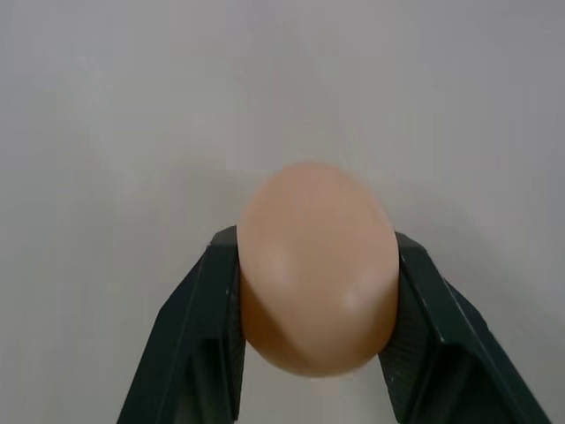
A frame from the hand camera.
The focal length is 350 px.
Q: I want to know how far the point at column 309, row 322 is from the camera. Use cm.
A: 7
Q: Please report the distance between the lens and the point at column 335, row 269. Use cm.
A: 7
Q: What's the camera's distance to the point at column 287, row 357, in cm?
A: 7
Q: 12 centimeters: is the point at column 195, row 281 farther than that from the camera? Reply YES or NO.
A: NO
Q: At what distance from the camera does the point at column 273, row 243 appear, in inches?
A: 3
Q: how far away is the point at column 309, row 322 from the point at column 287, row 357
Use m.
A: 0.01
